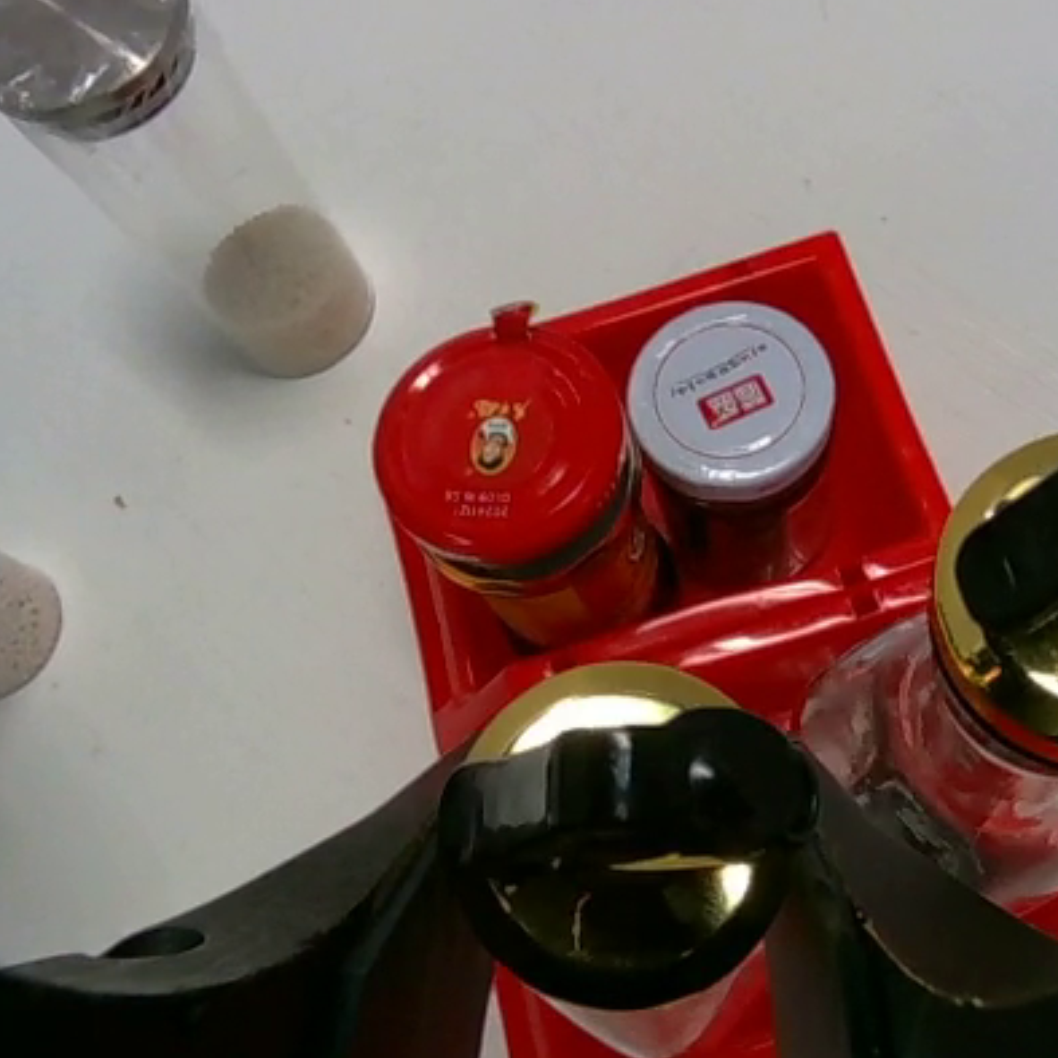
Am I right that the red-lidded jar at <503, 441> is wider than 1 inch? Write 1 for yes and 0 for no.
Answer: 1
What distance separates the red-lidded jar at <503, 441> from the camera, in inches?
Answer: 10.4 inches.
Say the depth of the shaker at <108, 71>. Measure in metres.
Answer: 0.298 metres.
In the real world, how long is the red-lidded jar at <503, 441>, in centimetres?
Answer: 9.5 centimetres.
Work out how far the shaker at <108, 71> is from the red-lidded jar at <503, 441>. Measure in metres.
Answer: 0.167 metres.
